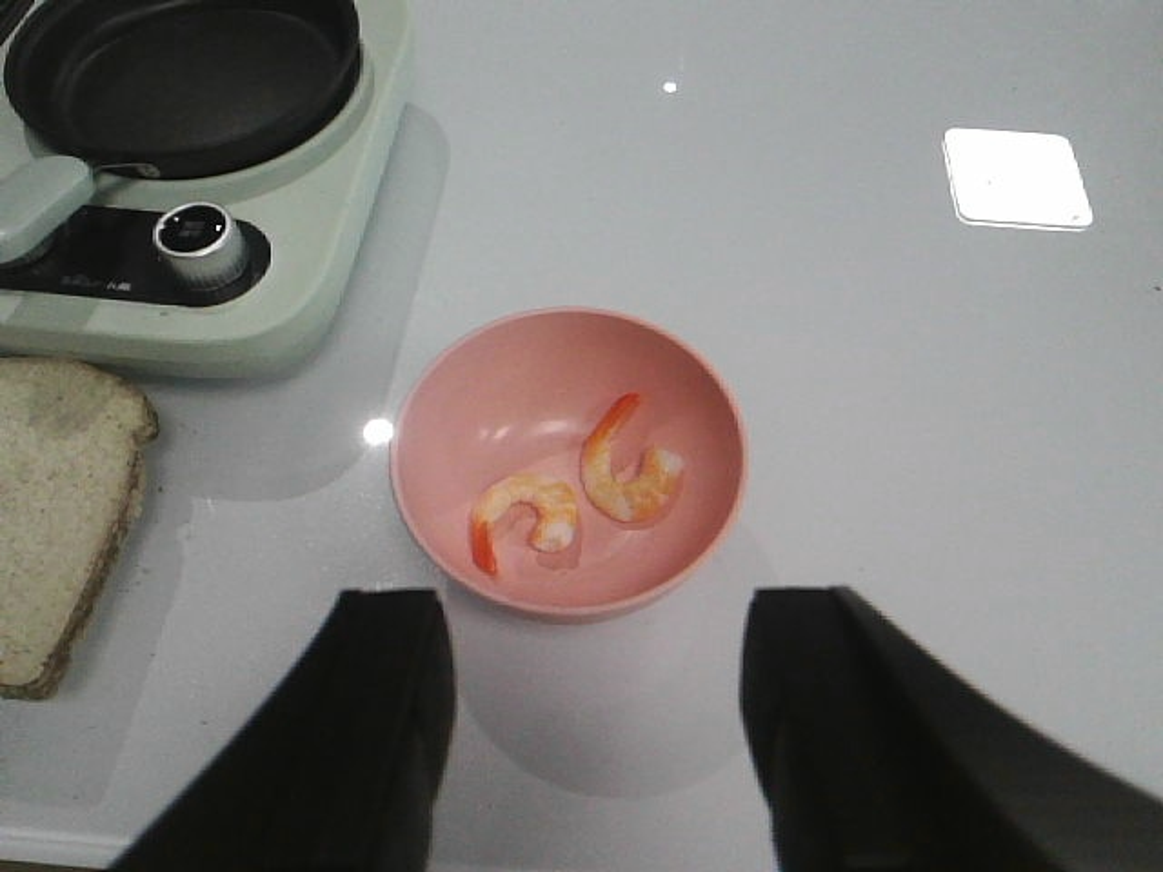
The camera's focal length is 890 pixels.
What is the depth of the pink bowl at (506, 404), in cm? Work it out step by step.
Physical size: about 12.5 cm
Edge pixels: (453, 575), (683, 346)
Apparent size = sqrt((683 - 453)^2 + (575 - 346)^2) = 325 px
Depth = focal length * physical size / apparent size = 890 * 12.5 / 325 = 34.2 cm
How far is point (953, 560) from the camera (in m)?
0.361
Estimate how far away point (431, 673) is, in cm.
9.8
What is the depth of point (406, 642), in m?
0.096
